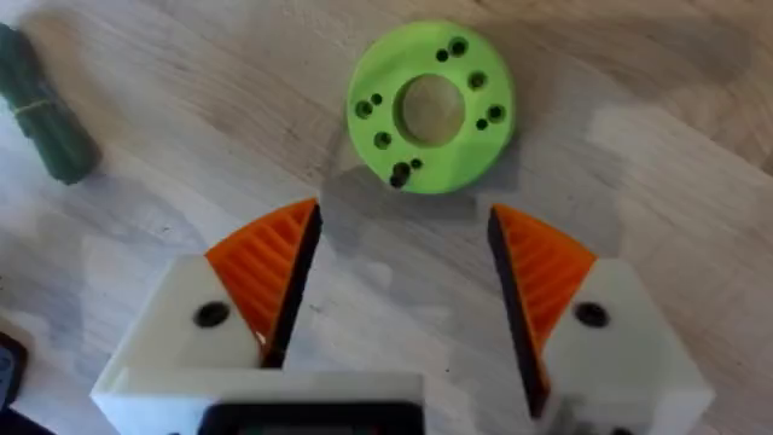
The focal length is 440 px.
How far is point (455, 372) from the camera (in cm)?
29.0
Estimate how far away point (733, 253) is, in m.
0.24
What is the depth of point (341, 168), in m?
0.27
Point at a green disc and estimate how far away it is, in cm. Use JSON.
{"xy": [430, 47], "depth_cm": 22.4}
